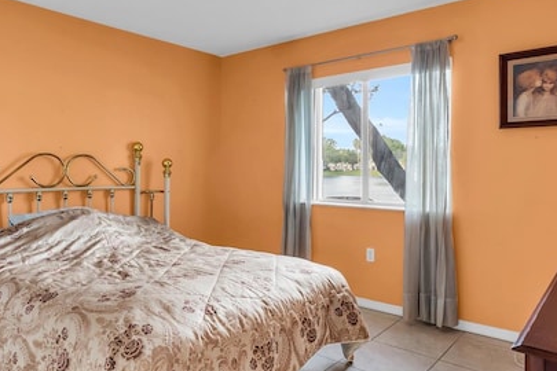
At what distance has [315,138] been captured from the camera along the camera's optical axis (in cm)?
395

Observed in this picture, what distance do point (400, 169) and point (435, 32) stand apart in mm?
1118

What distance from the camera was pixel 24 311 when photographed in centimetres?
172

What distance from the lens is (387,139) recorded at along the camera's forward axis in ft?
11.6

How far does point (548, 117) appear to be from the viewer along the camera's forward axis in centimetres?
271

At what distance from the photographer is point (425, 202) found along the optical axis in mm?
3129

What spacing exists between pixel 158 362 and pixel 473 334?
98.5 inches

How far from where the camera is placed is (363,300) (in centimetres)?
358

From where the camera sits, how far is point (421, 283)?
125 inches

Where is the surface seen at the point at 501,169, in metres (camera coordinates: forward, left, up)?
(2.91, -1.56, 0.12)

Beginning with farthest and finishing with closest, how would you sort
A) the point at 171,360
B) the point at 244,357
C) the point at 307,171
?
1. the point at 307,171
2. the point at 244,357
3. the point at 171,360

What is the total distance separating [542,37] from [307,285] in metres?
2.26

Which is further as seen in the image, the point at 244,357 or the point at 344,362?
the point at 344,362

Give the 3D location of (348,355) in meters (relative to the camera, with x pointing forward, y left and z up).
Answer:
(2.47, -0.41, -1.01)

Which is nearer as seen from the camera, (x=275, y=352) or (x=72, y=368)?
(x=72, y=368)

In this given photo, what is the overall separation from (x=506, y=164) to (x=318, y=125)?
5.46ft

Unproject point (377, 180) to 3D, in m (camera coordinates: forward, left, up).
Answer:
(3.59, -0.86, 0.05)

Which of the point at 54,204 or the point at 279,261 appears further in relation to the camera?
the point at 54,204

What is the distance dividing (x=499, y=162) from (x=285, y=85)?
2.00 meters

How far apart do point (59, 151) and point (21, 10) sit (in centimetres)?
110

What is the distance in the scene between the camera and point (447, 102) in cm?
305

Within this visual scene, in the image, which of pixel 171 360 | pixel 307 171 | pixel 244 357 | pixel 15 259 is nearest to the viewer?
pixel 171 360

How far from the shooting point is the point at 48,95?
10.1 feet
